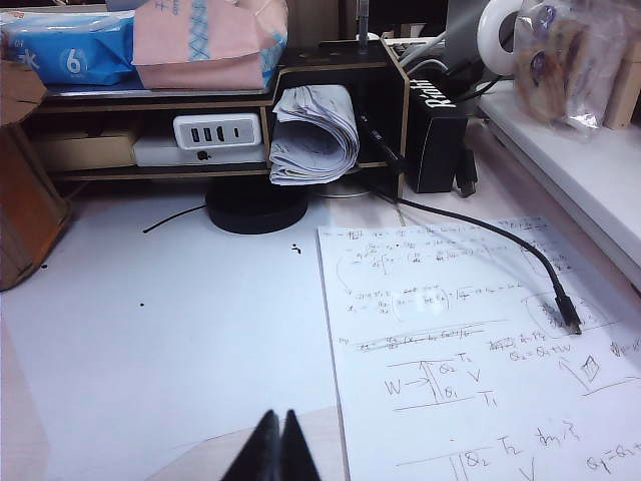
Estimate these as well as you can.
Looking through the camera, the spot at column 406, row 253 is about 0.388 meters away.
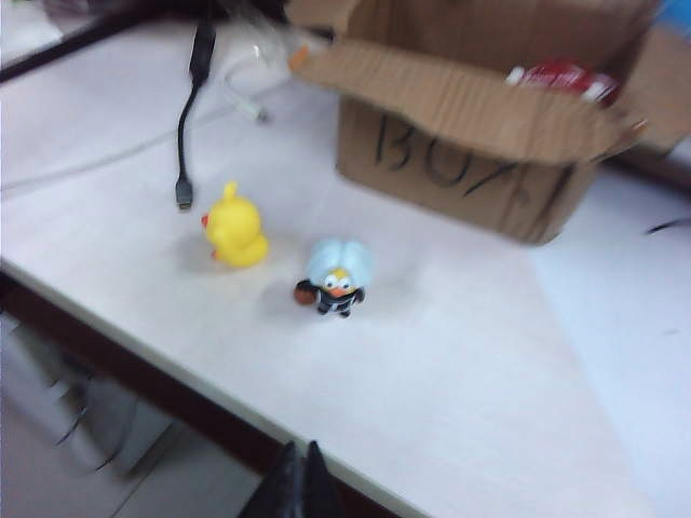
Looking through the camera, the spot at column 198, row 477 is about 0.965 meters away.
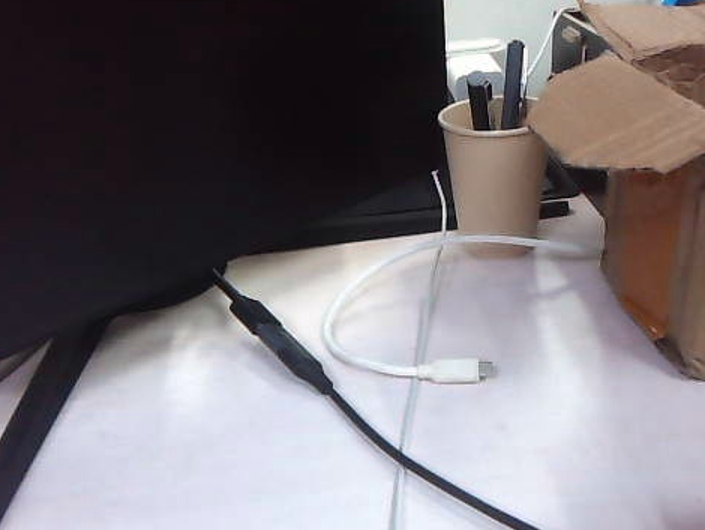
Looking through the camera, the spot at column 44, row 152 is about 0.311 meters away.
